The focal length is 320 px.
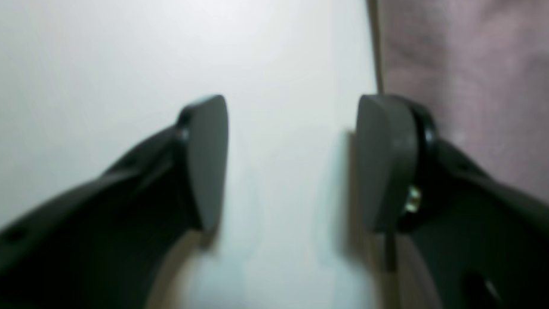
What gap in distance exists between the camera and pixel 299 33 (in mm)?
126

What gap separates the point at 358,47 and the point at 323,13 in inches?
0.78

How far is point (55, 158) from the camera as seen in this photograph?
0.393 ft

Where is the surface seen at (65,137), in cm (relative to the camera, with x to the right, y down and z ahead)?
(-7.4, -0.6, 12.0)

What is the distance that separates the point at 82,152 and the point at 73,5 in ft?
0.17

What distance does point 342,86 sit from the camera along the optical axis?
5.06 inches

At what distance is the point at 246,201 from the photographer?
0.13 m

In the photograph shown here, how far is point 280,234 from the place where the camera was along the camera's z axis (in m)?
0.13

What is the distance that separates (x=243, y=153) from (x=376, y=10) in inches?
3.19

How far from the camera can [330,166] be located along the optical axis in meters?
0.13

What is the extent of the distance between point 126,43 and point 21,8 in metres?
0.04

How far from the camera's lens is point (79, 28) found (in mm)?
120

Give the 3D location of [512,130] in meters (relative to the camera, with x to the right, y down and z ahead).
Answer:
(0.094, -0.009, 0.121)

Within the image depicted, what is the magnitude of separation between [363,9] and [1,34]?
5.34 inches

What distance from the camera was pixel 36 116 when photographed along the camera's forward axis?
119mm

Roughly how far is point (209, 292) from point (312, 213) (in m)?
0.05

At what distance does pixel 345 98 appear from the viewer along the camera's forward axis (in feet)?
0.42

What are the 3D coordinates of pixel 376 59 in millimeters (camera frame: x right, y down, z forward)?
(43, -39, 130)
